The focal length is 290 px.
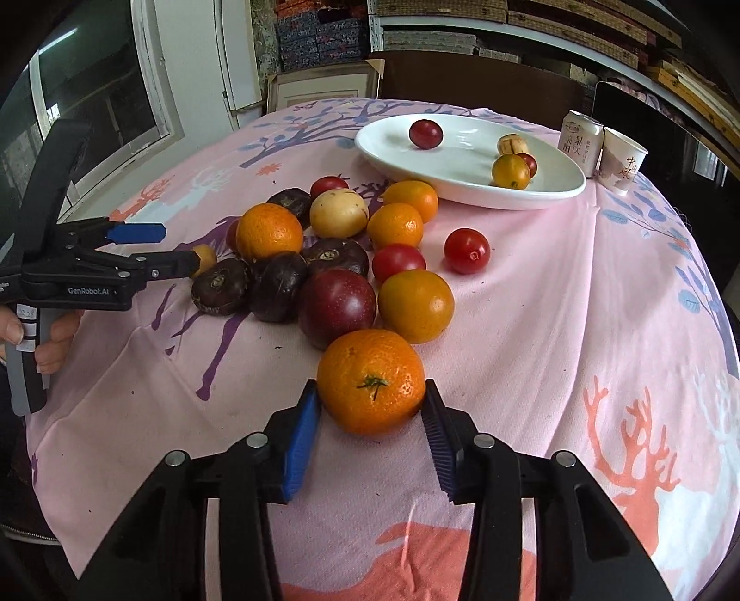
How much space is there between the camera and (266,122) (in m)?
0.47

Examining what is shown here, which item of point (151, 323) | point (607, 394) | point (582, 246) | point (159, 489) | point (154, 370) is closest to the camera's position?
point (159, 489)

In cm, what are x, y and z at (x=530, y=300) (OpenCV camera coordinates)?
(10.0, -0.9, 16.0)

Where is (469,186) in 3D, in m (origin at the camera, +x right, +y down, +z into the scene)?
(0.069, -0.091, 0.179)

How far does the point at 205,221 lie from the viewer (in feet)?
0.81

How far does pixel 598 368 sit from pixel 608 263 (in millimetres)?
114

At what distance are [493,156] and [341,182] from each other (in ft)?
0.69

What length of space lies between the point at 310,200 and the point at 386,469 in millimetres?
195

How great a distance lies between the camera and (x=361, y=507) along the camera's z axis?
0.10 meters

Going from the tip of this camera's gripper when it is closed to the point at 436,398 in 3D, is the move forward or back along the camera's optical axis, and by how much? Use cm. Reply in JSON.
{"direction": "back", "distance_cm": 3.0}

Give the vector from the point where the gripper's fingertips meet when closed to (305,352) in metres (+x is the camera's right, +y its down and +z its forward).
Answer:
(-0.037, -0.016, 0.020)

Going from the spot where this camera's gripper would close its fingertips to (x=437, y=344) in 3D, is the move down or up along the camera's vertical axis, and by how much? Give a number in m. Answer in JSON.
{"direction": "up", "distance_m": 0.021}

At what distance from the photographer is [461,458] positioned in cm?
7.0

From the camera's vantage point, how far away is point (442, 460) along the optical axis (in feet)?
0.26

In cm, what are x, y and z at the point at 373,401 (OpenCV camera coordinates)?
(0.0, 3.0, 9.6)

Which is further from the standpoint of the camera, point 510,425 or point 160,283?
point 160,283

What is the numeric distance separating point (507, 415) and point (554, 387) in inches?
1.28

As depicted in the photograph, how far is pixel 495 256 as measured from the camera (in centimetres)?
18.5

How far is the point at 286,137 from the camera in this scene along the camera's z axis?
0.39 metres

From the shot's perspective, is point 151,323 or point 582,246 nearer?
point 151,323

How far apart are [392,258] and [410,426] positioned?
0.09 meters

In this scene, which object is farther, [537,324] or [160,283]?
[160,283]

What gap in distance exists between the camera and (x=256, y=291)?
5.82 inches

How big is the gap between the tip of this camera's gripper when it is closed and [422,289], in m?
0.05

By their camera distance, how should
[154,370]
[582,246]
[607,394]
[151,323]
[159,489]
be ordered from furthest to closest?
[582,246]
[151,323]
[154,370]
[607,394]
[159,489]

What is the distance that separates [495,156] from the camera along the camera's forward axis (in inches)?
11.45

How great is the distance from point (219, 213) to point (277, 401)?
0.725 feet
